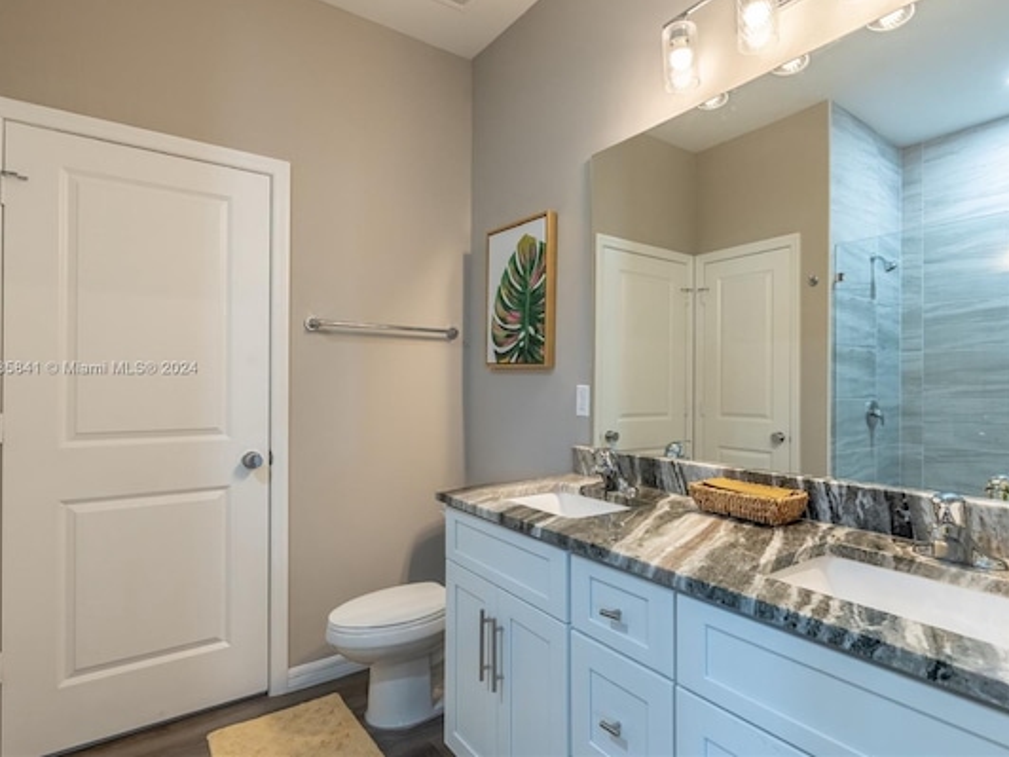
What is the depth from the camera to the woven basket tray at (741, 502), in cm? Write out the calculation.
Edges: (689, 491), (807, 511)
True size across the view ≈ 29.5 cm
Size in pixels = √((807 - 689)² + (511 - 491)²) = 120 px
Focal length ≈ 570 px
Distance = focal length · true size / size in pixels = 570 · 29.5 / 120 = 140.1 cm
